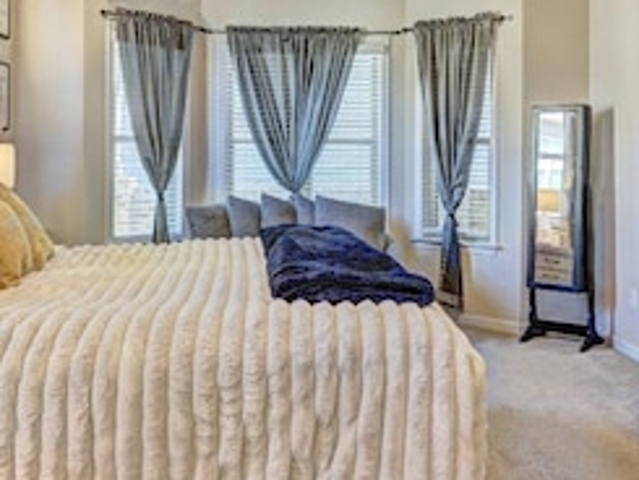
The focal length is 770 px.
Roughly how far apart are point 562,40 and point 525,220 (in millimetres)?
1244

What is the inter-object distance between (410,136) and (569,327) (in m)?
1.75

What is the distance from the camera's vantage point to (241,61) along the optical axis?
5474 mm

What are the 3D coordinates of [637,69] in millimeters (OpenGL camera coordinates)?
(1888, 1028, -4484)

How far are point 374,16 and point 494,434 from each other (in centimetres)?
334

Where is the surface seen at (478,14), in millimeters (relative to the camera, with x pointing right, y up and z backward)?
(1110, 1590, -5224)

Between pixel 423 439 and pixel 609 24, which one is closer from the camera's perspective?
pixel 423 439

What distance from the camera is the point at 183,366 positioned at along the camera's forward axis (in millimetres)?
1508

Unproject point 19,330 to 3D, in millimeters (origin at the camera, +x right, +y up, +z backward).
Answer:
(-609, -175, -1583)

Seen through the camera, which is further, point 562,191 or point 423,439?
point 562,191

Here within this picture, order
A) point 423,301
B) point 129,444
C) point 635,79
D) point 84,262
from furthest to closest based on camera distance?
1. point 635,79
2. point 84,262
3. point 423,301
4. point 129,444

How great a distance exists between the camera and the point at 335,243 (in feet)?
7.77

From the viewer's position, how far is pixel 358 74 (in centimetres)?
570

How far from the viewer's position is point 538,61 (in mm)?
5091

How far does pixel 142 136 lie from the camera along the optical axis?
202 inches

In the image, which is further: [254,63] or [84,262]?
[254,63]

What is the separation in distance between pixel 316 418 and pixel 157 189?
3.91m

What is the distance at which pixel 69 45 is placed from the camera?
477 centimetres

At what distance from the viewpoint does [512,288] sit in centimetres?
535

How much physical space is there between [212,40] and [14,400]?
14.6ft

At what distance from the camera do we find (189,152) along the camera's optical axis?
5.57m

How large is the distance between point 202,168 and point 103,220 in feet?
2.99

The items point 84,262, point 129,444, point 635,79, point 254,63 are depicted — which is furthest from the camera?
point 254,63
